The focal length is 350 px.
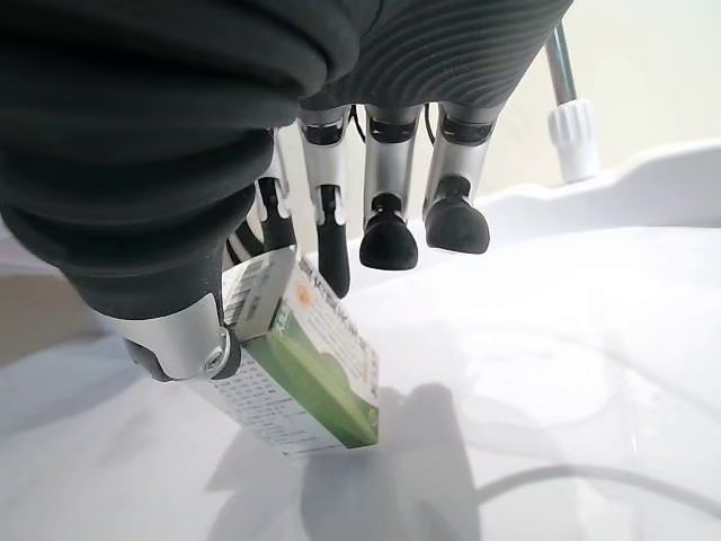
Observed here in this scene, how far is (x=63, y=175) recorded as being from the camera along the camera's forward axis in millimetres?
38

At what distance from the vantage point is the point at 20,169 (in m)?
0.037

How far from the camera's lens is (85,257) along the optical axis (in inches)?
1.75

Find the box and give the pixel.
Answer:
[311, 367]

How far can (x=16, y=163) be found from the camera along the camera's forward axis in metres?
0.037

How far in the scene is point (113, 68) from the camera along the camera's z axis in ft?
0.110
